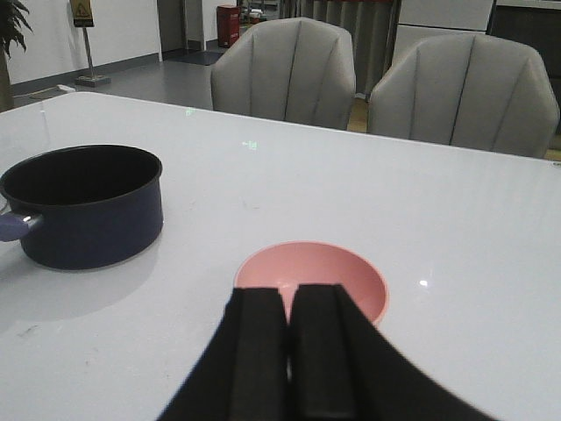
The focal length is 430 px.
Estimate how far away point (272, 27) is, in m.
1.424
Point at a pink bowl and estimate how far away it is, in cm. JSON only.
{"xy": [285, 265], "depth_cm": 43.1}
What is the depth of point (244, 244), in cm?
53.1
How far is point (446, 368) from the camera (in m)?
0.373
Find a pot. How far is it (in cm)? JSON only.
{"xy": [88, 206], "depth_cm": 43.1}
